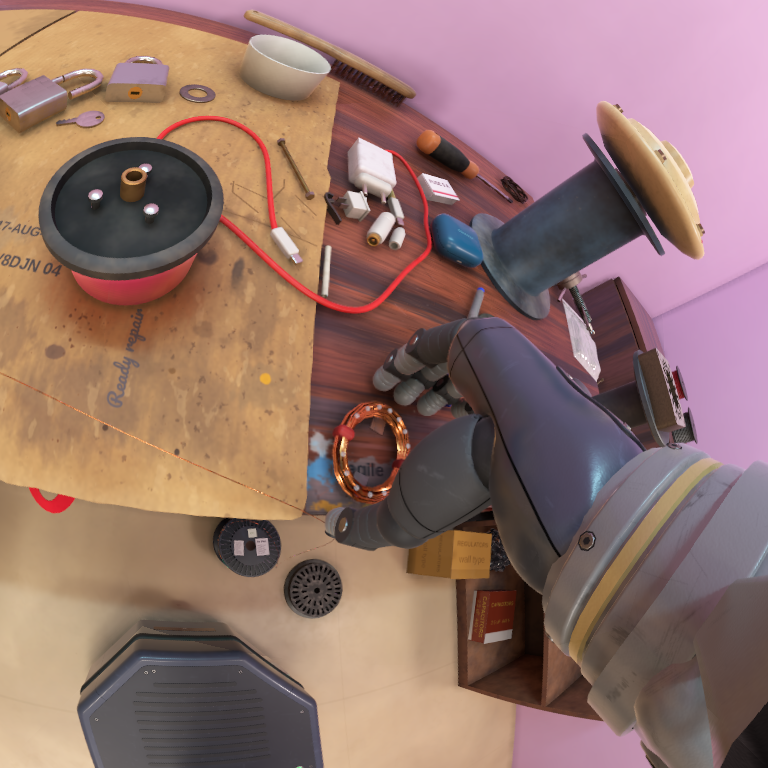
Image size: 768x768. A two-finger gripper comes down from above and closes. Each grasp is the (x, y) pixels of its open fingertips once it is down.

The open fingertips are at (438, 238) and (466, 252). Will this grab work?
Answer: No

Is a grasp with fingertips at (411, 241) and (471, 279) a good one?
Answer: No

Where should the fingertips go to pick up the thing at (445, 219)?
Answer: [[424, 232], [479, 267]]

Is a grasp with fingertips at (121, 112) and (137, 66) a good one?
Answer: Yes

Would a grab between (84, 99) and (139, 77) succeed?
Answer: No

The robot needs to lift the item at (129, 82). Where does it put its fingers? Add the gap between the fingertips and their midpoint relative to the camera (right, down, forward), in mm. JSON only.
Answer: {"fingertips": [[97, 86], [176, 89]], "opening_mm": 71, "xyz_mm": [-201, -241, 168]}

